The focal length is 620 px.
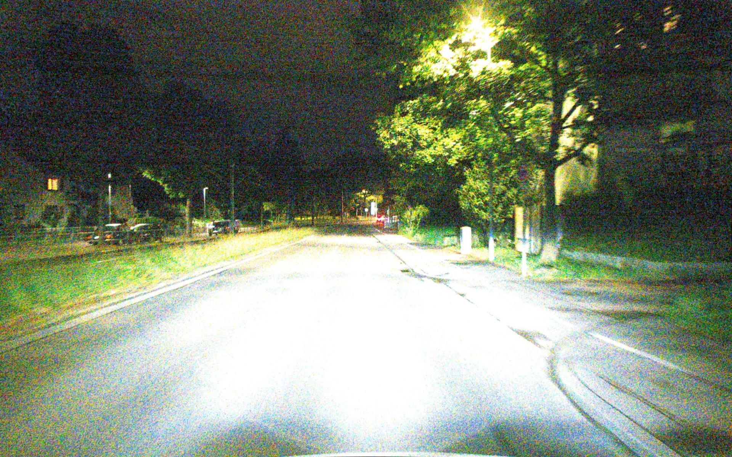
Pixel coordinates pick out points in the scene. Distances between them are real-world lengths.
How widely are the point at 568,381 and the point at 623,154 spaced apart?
19.0 m

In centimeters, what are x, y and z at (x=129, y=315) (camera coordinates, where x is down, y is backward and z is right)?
(138, -985, -389)

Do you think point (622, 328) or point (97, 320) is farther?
point (97, 320)

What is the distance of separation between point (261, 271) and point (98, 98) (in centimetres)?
2142

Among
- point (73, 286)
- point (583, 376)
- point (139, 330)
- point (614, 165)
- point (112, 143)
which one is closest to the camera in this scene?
point (583, 376)

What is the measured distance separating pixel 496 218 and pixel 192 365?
70.7 feet

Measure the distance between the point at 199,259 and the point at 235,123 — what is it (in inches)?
1615

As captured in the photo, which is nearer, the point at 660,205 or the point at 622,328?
the point at 622,328

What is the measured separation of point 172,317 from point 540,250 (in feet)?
53.5

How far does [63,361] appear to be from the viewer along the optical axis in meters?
6.67

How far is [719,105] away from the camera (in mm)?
20500

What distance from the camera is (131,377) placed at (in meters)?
6.04

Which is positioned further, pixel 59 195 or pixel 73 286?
pixel 59 195

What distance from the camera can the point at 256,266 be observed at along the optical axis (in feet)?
66.6

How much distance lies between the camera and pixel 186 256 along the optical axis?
1842cm

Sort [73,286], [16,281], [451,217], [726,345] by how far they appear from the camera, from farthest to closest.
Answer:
[451,217] > [73,286] > [16,281] > [726,345]

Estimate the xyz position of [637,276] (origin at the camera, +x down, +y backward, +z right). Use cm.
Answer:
(129, -1615, 697)

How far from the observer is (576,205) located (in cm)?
2136

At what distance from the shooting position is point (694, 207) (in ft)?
53.6

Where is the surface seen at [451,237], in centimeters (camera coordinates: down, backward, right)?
(72, -3583, 463)

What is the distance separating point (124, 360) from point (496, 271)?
41.6ft

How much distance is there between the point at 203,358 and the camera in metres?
6.84

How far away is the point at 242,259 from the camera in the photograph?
73.2 ft
